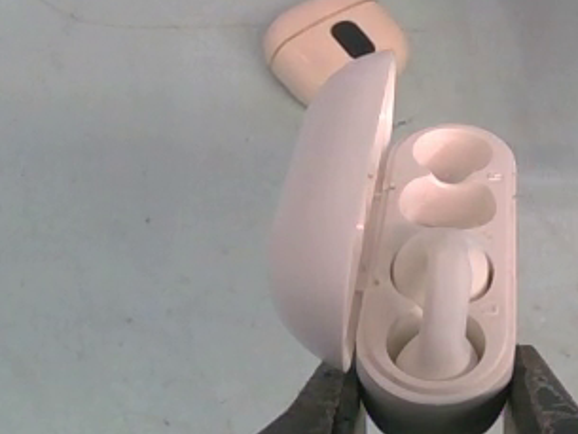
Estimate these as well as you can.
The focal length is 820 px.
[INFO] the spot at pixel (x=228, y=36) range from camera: 34.2 centimetres
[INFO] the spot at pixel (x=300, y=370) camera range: 27.7 centimetres
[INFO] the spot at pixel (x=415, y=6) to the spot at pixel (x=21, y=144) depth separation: 5.6 centimetres
